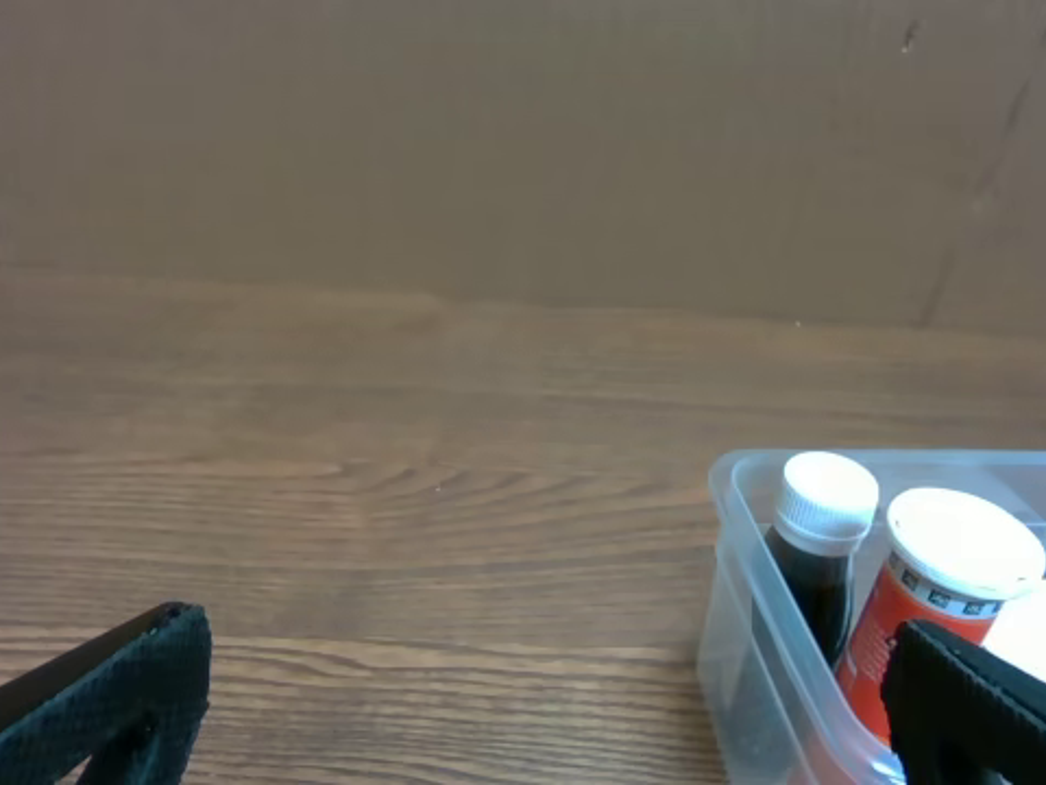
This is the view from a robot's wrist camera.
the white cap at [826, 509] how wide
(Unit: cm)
About 2.7 centimetres.
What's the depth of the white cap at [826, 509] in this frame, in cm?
About 21.5 centimetres.
